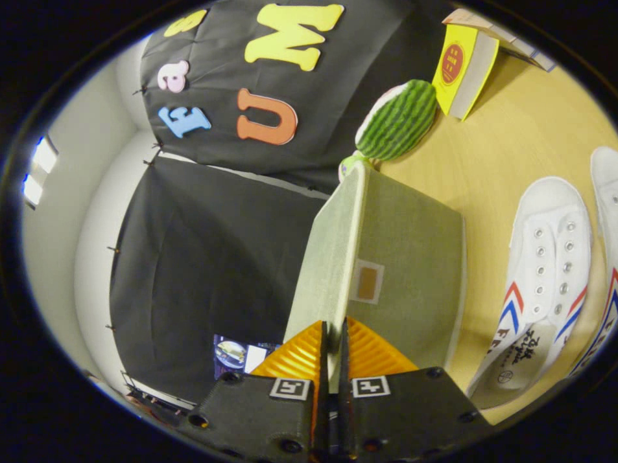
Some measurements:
What's the camera's distance to the spot at pixel (412, 348)?
A. 26.4 centimetres
B. 16.4 centimetres
-> B
What's the camera's distance to the watermelon-patterned toy at (399, 118)?
A. 37.2 centimetres
B. 26.4 centimetres
-> A
What's the camera's distance to the spot at pixel (277, 202)?
A. 74.0 centimetres
B. 131.9 centimetres
-> B
What's the camera's distance to the spot at pixel (253, 337)?
A. 173.6 centimetres
B. 114.6 centimetres
-> B
What's the camera's distance to the spot at pixel (269, 89)?
A. 69.8 centimetres
B. 37.5 centimetres
C. 20.2 centimetres
D. 10.9 centimetres
-> A
What's the camera's distance to the spot at pixel (262, 147)?
A. 227.7 centimetres
B. 78.4 centimetres
C. 159.6 centimetres
D. 111.9 centimetres
-> D
Say the depth of the spot at pixel (416, 219).
A. 37.6 centimetres
B. 10.7 centimetres
C. 20.1 centimetres
D. 5.7 centimetres
-> C
